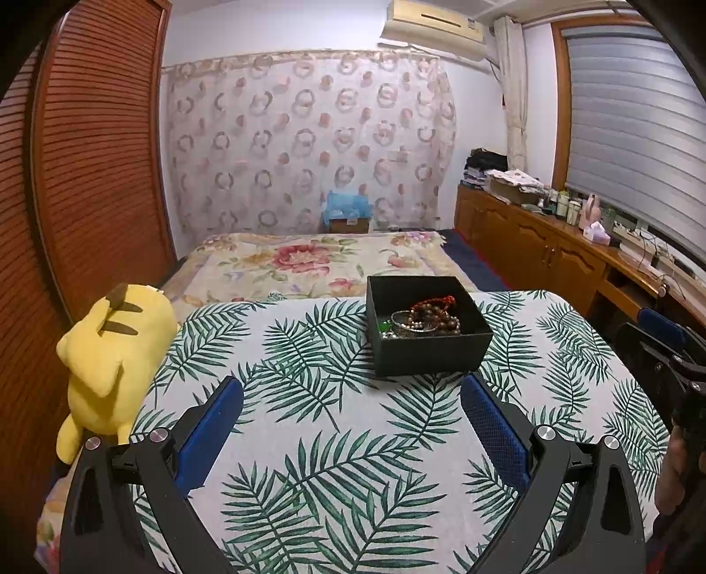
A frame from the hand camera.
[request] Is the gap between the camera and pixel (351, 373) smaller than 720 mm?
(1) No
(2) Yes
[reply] (2) Yes
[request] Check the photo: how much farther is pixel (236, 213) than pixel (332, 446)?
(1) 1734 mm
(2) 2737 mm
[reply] (1) 1734 mm
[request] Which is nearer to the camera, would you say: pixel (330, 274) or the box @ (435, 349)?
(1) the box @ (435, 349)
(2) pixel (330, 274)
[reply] (1) the box @ (435, 349)
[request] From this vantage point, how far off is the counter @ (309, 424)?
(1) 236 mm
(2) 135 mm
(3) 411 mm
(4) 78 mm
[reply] (1) 236 mm
